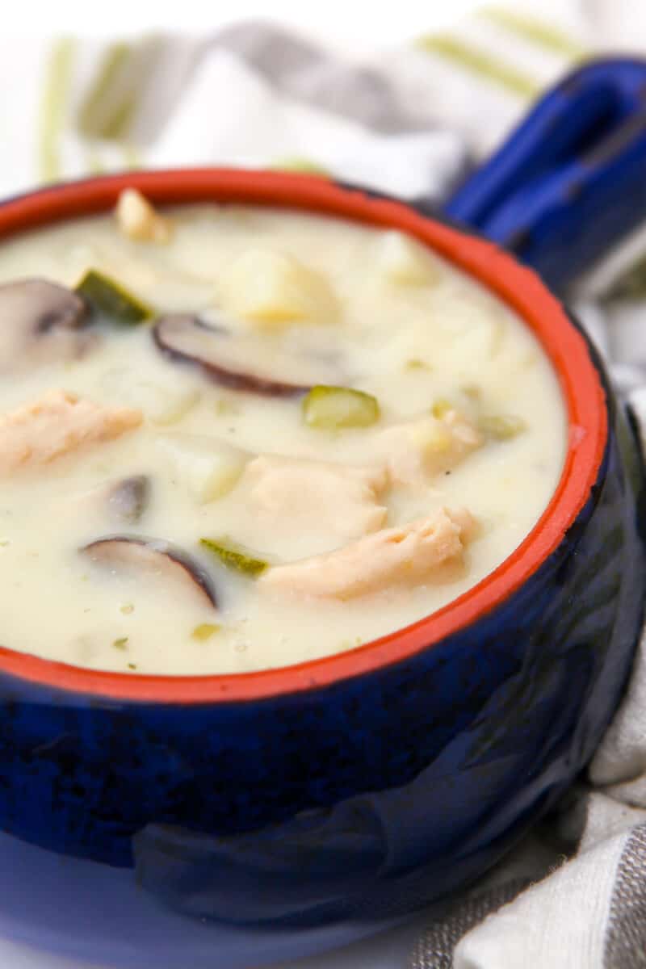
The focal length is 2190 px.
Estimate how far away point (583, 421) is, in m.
0.368
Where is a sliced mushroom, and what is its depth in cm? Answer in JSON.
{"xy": [239, 358], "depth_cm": 39.4}
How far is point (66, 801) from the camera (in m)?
0.328
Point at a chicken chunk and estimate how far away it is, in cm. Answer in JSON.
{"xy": [379, 559], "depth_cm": 34.4}
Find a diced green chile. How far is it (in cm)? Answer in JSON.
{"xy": [113, 299], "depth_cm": 40.5}
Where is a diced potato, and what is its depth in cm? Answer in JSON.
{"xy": [277, 291], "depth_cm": 40.7}
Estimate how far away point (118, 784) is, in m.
0.326
